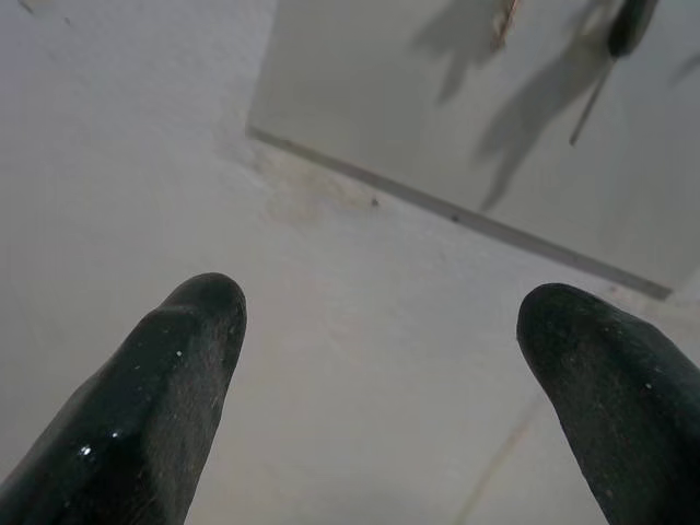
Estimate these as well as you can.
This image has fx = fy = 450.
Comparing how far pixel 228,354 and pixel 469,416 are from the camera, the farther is pixel 469,416.
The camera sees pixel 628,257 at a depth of twenty-six centimetres.
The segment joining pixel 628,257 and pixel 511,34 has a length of fifteen centimetres.
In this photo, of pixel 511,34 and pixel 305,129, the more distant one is pixel 305,129.
